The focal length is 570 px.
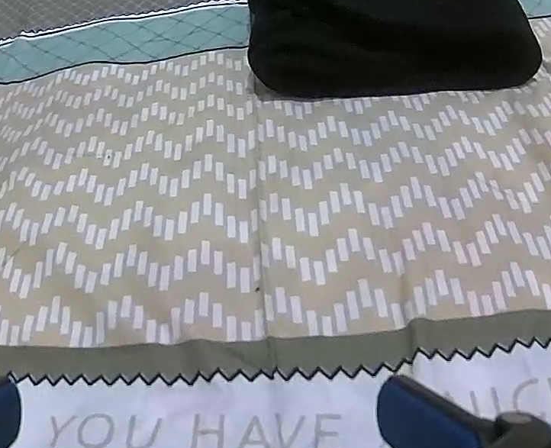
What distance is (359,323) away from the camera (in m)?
0.27

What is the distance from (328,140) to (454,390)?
7.25 inches

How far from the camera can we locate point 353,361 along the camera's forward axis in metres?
0.25

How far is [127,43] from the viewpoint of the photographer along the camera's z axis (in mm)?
473

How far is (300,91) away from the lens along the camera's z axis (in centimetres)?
38.7

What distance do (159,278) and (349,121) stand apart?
165 mm

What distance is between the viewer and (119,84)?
1.401 feet

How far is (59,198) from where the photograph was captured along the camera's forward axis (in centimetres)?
33.7

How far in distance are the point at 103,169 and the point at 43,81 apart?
150 mm

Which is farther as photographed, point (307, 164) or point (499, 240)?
point (307, 164)

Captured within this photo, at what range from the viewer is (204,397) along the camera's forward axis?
24.4cm

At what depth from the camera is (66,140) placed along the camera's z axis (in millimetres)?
379

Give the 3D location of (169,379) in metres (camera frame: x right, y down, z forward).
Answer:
(-0.048, 0.072, 0.252)

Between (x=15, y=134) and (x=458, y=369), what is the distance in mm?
341

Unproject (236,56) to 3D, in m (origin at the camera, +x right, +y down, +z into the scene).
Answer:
(-0.029, -0.133, 0.438)

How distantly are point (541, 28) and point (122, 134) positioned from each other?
0.34 metres

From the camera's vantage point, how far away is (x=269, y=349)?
260 millimetres

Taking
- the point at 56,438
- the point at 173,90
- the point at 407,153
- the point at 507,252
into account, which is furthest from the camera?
the point at 173,90

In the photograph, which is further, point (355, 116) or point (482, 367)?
point (355, 116)

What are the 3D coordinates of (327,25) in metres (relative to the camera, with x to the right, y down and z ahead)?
(0.037, -0.134, 0.368)

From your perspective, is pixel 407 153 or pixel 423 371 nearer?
pixel 423 371

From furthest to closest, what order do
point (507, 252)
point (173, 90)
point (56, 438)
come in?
point (173, 90), point (507, 252), point (56, 438)

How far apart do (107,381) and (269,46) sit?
23.9 centimetres
